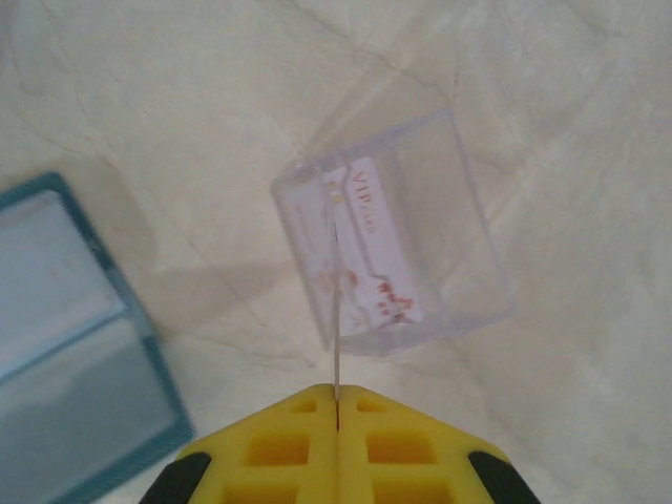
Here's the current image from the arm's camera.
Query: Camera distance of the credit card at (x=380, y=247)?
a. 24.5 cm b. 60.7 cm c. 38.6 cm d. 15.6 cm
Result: a
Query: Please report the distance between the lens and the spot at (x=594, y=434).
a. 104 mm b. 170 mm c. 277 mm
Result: c
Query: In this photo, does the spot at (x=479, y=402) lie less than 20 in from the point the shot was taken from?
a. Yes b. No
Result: a
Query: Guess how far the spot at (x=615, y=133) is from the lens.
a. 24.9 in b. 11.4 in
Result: b
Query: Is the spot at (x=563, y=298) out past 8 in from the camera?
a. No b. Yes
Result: b
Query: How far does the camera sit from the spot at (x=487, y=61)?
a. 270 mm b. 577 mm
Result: a
